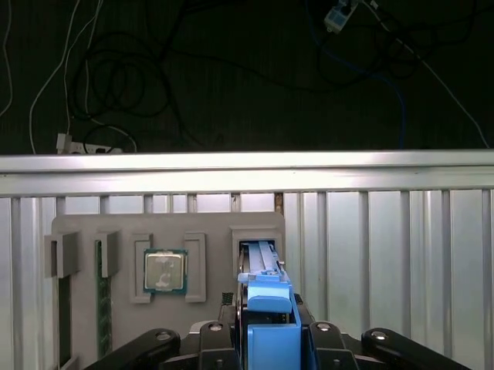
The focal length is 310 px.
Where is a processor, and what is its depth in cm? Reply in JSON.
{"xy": [164, 271], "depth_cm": 25.8}
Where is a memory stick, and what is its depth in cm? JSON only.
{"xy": [101, 293], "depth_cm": 25.0}
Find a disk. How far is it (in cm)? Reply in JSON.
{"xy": [266, 309], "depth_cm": 12.9}
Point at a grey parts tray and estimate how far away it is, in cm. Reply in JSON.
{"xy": [86, 223], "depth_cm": 26.8}
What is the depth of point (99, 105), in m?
1.111
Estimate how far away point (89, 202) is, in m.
0.277
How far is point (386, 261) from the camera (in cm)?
28.7
